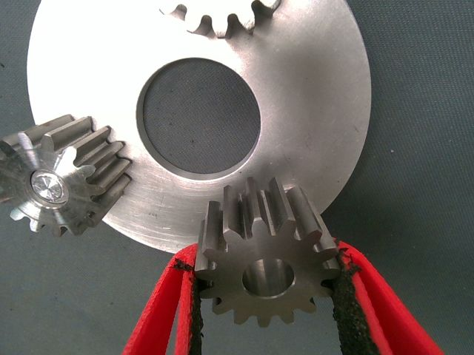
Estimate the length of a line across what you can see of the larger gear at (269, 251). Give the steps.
True size ≈ 4.5 cm
Edges: (260, 325), (278, 182)
Size in pixels = √((278 - 260)² + (325 - 182)²) = 144 px
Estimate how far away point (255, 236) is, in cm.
7.6
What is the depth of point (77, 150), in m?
0.094
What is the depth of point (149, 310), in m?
0.065
